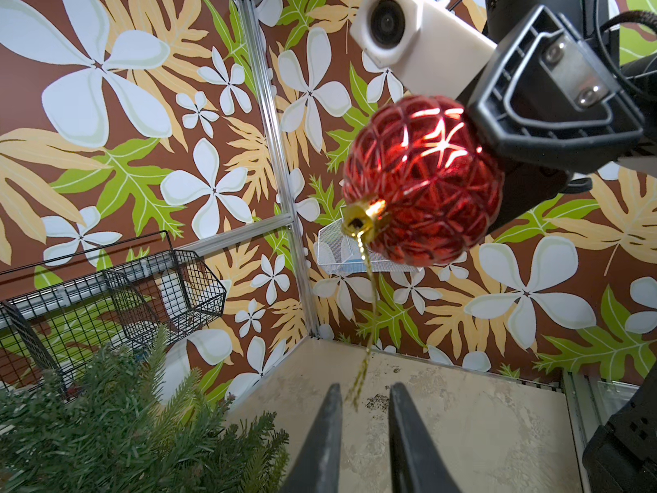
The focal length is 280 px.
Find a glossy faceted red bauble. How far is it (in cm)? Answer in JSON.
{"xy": [418, 161], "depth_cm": 7.6}
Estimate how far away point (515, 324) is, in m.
0.658
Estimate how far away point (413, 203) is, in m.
0.078
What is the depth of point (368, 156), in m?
0.083
